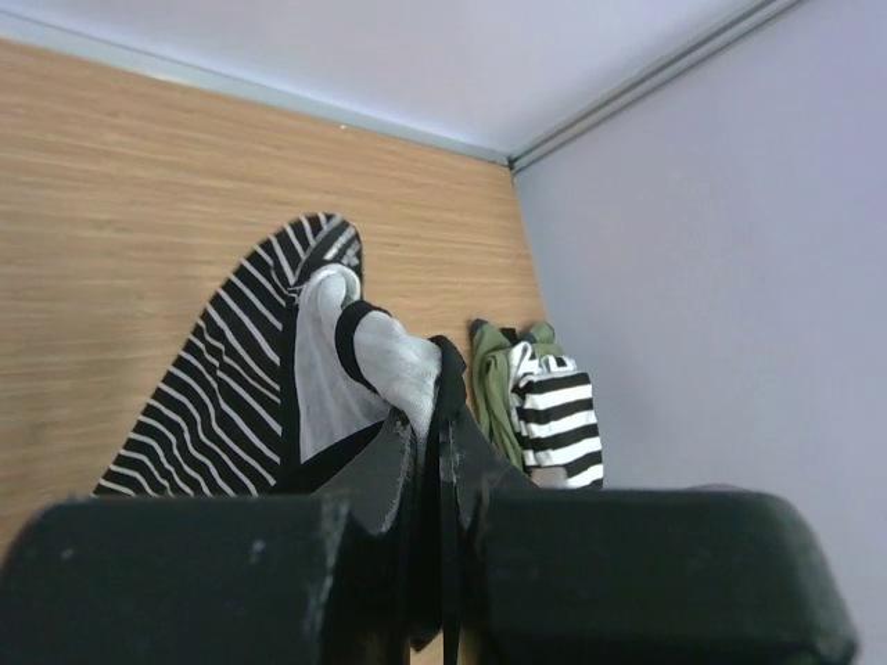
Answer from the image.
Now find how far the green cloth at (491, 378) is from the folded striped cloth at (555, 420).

0.105 metres

